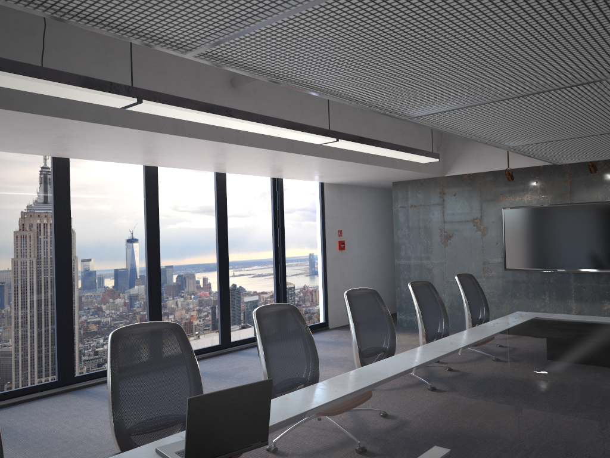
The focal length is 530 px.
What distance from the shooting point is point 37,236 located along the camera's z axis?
5671 mm

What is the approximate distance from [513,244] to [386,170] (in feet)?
7.18

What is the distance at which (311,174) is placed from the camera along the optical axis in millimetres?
7872

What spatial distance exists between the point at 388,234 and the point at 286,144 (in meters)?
5.45

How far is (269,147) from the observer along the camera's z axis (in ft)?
18.4

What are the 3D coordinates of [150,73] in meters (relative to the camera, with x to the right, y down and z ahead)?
(-1.33, -1.33, 4.54)

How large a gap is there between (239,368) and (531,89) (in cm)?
499

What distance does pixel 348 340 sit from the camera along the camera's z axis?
811 centimetres

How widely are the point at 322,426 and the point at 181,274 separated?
16.5 ft

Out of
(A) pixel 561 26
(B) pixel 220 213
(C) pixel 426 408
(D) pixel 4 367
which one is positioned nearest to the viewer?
(A) pixel 561 26

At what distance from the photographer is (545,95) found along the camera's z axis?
2864mm

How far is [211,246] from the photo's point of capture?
7449 mm

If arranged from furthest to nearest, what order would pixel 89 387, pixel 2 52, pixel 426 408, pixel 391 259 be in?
pixel 391 259 > pixel 89 387 > pixel 2 52 > pixel 426 408

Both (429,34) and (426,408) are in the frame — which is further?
(426,408)

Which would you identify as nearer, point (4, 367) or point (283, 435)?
point (283, 435)

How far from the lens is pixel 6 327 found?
5406 millimetres

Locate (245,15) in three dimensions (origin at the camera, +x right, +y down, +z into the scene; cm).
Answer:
(-19, -70, 173)

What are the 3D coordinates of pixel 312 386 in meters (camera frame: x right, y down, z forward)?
(0.04, 0.88, 2.97)

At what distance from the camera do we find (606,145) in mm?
4667

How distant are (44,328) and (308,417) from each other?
429cm

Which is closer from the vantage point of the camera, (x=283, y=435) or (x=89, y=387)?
(x=283, y=435)

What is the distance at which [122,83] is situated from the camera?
434cm

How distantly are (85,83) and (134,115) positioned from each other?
4.72ft
